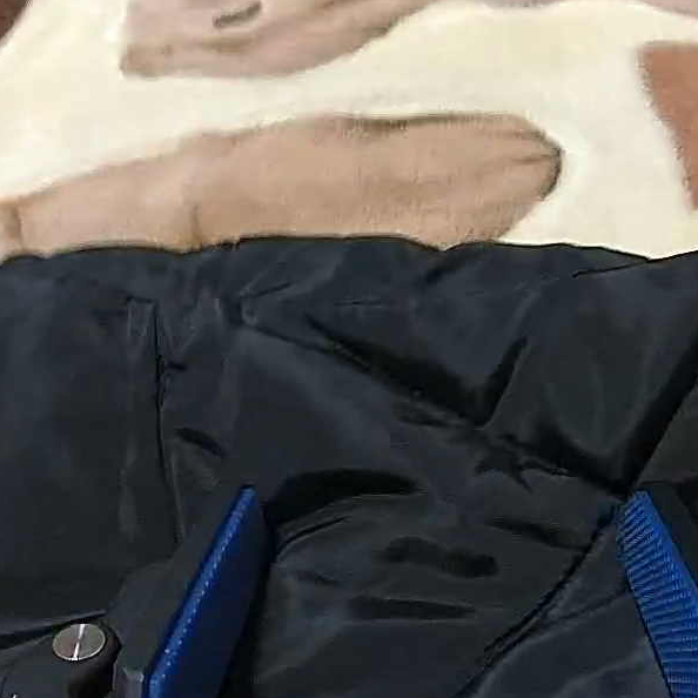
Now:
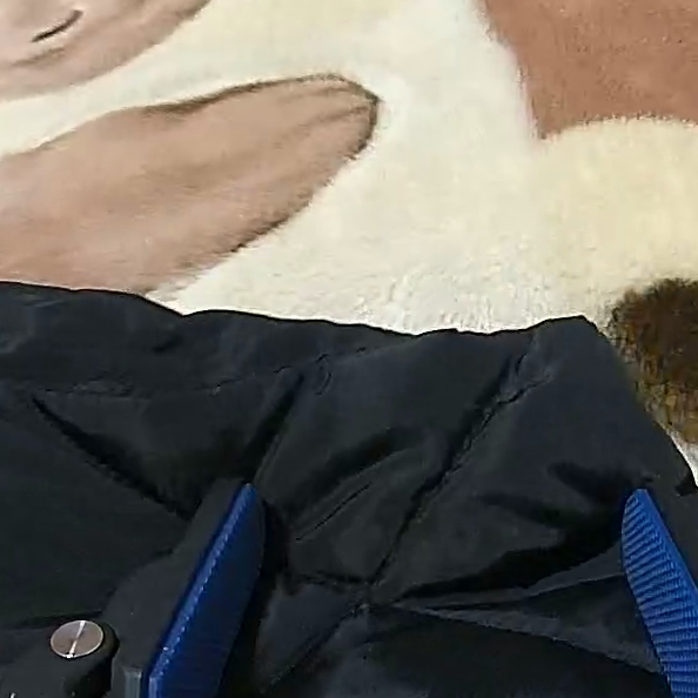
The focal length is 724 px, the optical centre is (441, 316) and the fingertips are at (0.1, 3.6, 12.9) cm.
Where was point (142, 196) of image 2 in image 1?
[355, 199]
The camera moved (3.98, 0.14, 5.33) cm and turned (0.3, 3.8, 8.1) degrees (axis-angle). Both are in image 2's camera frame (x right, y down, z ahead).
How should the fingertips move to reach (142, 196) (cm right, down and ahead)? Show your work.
Match in image 1: (355, 199)
Lens distortion: too large to triangulate
Estimated depth ~ 22.0 cm
Right of the camera ~ -9.8 cm
Down from the camera ~ -3.9 cm
Offset = (right, down, depth) - fingertips = (-9.8, -3.9, 22.0) - (0.1, 3.6, 12.9) = (-9.9, -7.5, 9.1) cm
Between the fingers? no
